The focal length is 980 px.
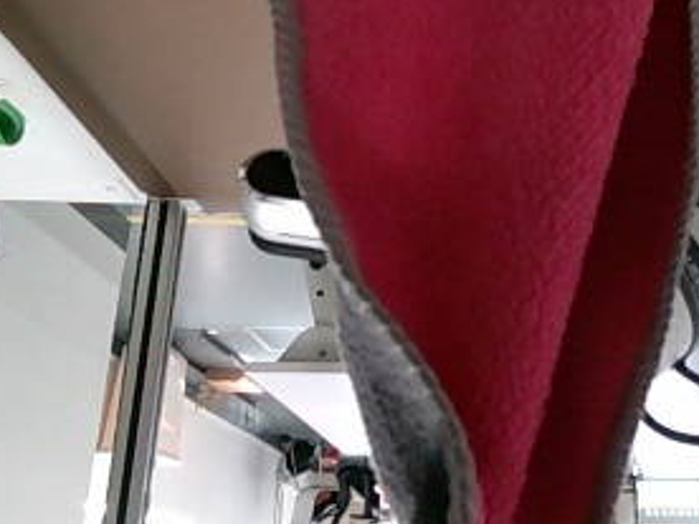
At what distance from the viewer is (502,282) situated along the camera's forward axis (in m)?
0.16

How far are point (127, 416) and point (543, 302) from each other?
44.28 inches

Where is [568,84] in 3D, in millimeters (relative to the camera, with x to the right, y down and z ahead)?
(36, -29, 159)

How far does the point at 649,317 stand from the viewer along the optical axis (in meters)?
0.18

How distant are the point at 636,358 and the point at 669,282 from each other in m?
0.02

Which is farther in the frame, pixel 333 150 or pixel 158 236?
pixel 158 236

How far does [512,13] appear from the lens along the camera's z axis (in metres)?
0.16

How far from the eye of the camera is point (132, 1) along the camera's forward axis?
2.869 ft

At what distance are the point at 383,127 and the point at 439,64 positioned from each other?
1.4cm

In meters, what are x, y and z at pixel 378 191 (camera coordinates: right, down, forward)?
(0.005, -0.012, 0.168)

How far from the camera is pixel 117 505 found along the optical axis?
120.3 cm

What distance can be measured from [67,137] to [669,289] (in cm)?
106.8

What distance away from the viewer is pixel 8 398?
2843 millimetres

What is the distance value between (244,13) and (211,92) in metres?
0.16

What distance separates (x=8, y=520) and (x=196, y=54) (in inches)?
87.96

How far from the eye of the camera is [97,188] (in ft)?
4.31

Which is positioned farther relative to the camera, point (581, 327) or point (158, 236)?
point (158, 236)

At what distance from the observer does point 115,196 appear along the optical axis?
1.34 metres

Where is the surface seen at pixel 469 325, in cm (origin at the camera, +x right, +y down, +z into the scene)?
(2.0, 1.0, 16.0)

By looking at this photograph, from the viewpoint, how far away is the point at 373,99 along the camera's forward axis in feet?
0.56
